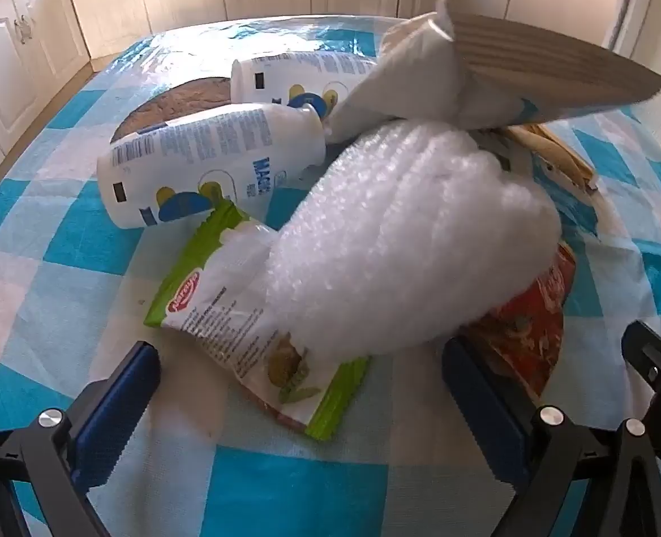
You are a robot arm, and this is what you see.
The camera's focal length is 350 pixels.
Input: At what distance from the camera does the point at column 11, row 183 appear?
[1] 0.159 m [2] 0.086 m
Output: [1] 0.159 m
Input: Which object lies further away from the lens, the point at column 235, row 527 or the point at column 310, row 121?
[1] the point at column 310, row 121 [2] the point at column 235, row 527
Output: [1] the point at column 310, row 121
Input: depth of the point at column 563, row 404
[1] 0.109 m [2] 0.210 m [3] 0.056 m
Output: [1] 0.109 m
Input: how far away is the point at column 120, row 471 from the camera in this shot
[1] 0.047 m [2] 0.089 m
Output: [2] 0.089 m
